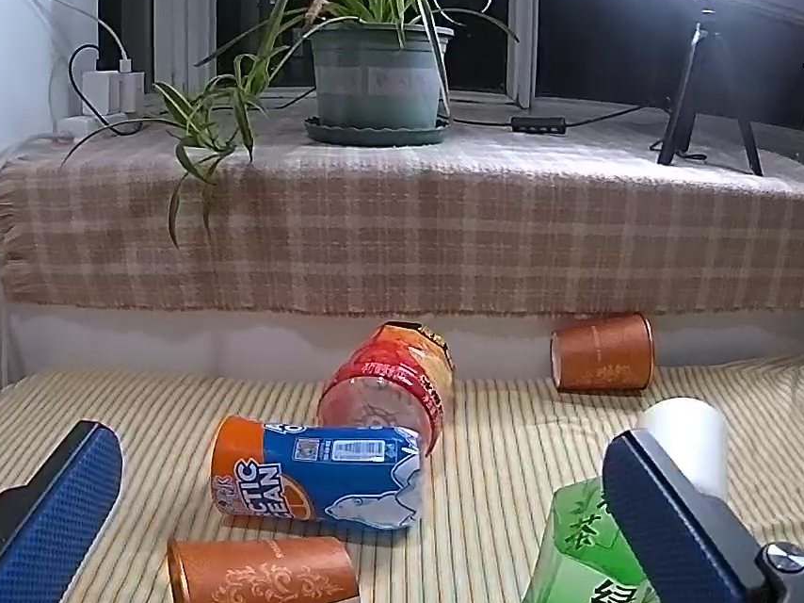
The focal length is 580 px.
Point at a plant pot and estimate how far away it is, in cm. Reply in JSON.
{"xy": [377, 72], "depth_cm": 52.8}
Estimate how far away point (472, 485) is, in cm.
38.0
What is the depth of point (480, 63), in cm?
119.4
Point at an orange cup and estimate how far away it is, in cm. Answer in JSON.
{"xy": [257, 599], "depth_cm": 22.5}
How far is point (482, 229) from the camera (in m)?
0.477
